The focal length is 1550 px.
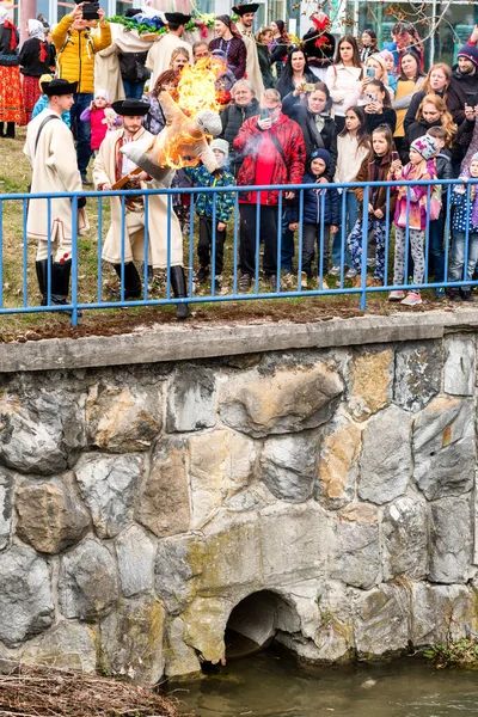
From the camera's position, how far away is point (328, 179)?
40.1 feet

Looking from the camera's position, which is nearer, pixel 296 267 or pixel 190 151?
pixel 190 151

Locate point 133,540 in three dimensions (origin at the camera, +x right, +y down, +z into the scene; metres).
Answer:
(-0.66, 1.14, 9.74)

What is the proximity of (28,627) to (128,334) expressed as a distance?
1.91 m

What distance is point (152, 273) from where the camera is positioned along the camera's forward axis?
1126 cm

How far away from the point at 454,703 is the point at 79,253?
14.0ft

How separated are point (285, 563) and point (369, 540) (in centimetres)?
64

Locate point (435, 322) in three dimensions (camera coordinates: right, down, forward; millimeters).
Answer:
(1307, -242, 10312)

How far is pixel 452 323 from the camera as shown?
34.0 feet

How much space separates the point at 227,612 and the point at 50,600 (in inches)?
49.2

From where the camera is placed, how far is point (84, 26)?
14961mm

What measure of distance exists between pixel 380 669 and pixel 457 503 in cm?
127

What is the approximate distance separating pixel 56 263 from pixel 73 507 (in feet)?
5.40

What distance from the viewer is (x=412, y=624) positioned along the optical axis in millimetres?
10734

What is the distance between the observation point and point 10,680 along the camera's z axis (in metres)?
9.20

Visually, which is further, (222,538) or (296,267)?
(296,267)

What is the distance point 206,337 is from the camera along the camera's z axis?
9586mm

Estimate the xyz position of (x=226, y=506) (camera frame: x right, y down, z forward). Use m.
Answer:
(-0.08, 0.95, 10.00)

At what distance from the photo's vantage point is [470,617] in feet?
35.7

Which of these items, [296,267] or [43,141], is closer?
[43,141]

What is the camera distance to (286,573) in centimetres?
1029
